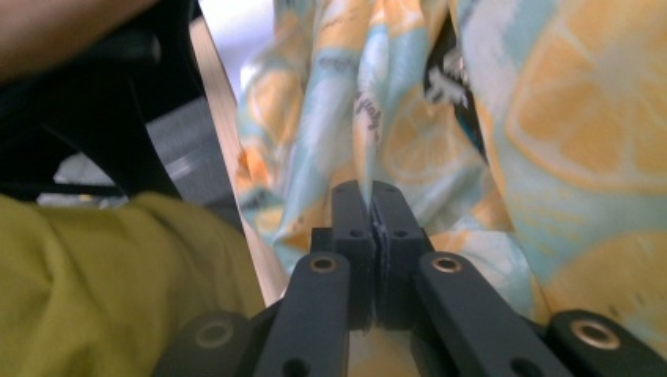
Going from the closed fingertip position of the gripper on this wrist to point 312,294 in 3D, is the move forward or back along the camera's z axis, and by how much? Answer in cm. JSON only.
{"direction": "back", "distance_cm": 5.0}

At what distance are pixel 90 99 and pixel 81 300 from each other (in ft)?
0.780

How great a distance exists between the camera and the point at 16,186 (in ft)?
3.687

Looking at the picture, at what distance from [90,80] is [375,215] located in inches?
15.28

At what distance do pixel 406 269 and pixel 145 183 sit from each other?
0.484 meters

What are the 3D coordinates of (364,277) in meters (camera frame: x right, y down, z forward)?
(0.008, 0.022, 0.084)

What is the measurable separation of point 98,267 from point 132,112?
22.0 centimetres

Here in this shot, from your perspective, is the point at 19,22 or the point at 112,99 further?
the point at 112,99

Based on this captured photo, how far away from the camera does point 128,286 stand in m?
0.265

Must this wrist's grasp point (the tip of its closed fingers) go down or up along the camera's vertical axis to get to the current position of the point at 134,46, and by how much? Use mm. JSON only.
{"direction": "up", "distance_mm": 161}

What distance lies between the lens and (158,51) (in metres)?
0.377

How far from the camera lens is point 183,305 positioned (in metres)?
0.266

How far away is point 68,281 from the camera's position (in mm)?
250

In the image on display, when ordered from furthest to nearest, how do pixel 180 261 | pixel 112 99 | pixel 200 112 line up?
pixel 200 112, pixel 112 99, pixel 180 261

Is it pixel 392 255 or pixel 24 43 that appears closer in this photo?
pixel 392 255

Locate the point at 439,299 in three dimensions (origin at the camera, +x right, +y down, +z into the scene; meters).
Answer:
(0.020, 0.020, 0.062)

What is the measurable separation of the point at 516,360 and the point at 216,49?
0.409 metres

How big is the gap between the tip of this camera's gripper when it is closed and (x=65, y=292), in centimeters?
24.6

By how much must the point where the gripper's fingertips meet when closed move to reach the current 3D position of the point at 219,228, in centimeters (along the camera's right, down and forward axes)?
(-11.7, 3.0, 21.5)

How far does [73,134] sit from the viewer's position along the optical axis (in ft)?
1.307

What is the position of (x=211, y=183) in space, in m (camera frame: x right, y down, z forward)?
(-0.469, -0.024, 1.328)

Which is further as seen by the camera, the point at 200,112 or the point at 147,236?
the point at 200,112

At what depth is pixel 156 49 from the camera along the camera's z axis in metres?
0.375

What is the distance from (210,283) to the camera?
0.292 metres

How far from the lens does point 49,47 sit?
32.2cm

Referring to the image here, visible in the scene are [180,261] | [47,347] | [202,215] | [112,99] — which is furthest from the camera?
[112,99]

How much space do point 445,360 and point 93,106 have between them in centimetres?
45.0
